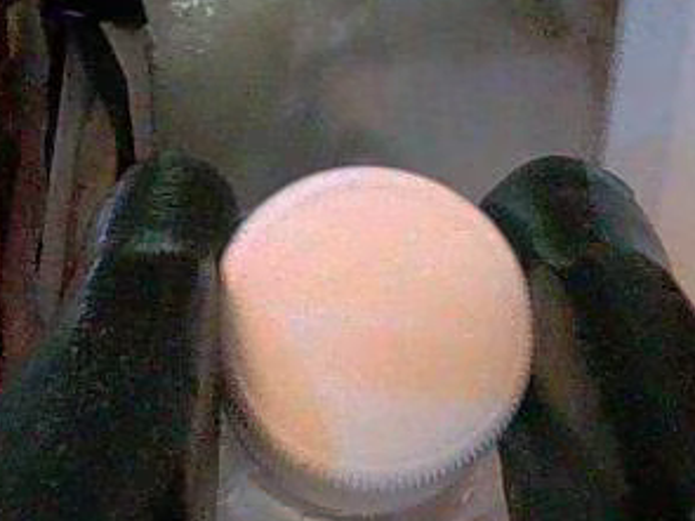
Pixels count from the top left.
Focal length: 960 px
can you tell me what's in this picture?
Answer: a close-up of a round, pale lid with a ridged edge between two dark gripper fingers, with a blurry greyish background.
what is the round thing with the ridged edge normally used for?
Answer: it looks like a screw cap, which is used to close a bottle or jar.
How far away does the spot at pixel column 472, row 314 sit from the point where this was shot?
Answer: Roughly 83 mm
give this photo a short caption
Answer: pale ridged lid between dark gripper fingers
